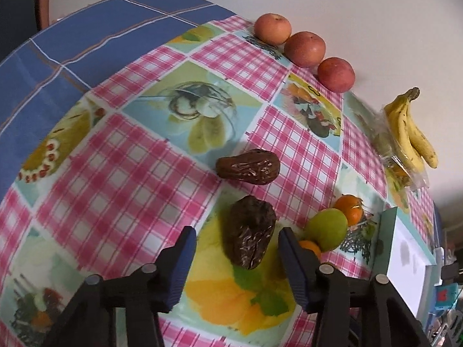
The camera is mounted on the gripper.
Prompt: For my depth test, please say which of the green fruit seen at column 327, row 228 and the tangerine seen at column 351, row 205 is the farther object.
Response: the tangerine

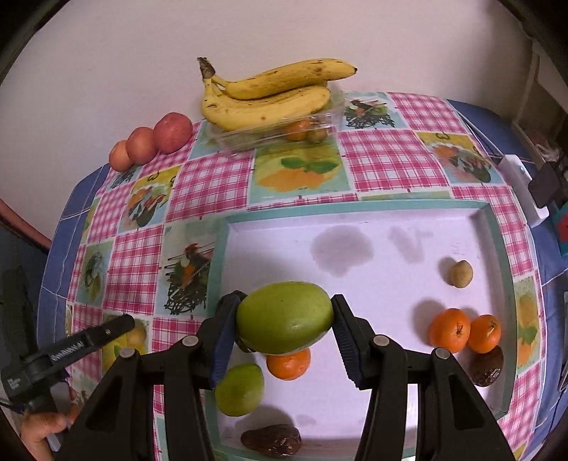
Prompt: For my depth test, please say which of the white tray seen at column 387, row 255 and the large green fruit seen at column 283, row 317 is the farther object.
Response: the white tray

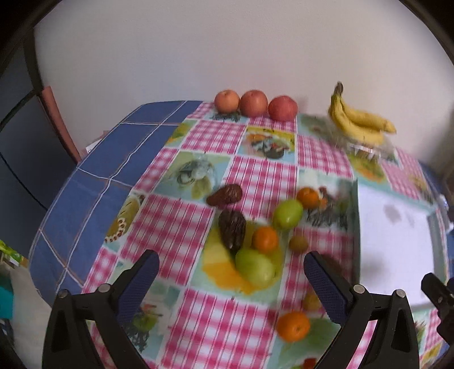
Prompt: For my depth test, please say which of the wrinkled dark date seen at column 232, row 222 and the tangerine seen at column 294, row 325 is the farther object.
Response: the wrinkled dark date

